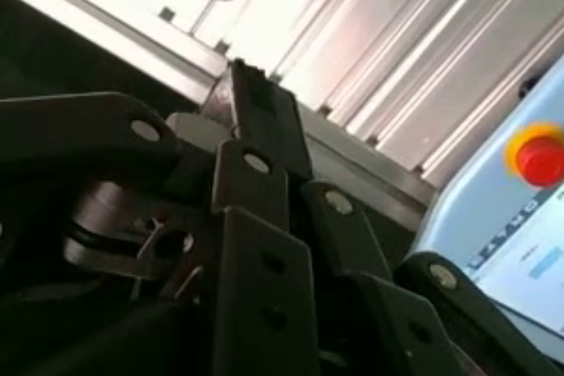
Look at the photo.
Input: Which side edge of the image, left or right, would the red button at pixel (x=542, y=160) reach if pushed sideways along the longest route out?
[A] right [B] left
Output: B
Input: Suppose you trimmed away the left half of the picture. Would most of the red button at pixel (x=542, y=160) remain?
[A] no [B] yes
Output: B
